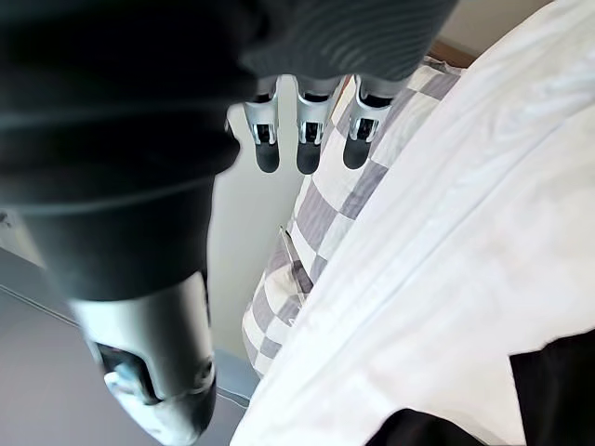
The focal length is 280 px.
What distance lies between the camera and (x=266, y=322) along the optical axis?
966mm

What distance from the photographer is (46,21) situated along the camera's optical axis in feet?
0.12

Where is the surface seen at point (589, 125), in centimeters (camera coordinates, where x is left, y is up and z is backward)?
(-24.6, 8.9, -22.4)

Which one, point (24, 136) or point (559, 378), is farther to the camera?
point (559, 378)

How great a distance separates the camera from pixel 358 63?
0.07 m

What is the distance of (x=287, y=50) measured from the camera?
0.208ft

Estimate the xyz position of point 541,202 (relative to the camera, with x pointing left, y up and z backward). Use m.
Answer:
(-0.210, 0.027, -0.233)

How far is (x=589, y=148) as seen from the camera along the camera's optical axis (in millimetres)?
224

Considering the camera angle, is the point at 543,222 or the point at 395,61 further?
the point at 543,222

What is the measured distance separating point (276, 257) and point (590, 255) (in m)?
0.85

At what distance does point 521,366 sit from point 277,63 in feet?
0.84

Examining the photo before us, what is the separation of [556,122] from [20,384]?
77.79 inches

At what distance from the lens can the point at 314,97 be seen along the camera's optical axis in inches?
5.33

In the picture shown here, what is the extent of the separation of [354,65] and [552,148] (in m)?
0.28

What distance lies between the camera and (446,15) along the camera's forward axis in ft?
0.22

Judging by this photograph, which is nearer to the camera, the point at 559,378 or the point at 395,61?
the point at 395,61

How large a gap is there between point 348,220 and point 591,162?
0.46 metres

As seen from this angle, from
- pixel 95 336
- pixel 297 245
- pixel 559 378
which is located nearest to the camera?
pixel 95 336

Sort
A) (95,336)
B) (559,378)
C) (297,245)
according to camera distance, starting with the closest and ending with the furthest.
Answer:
(95,336) < (559,378) < (297,245)

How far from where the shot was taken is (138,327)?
0.06 m

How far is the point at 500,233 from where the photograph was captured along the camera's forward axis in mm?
254

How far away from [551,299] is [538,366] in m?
0.05

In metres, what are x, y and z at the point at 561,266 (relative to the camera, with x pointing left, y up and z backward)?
(-0.207, -0.025, -0.212)
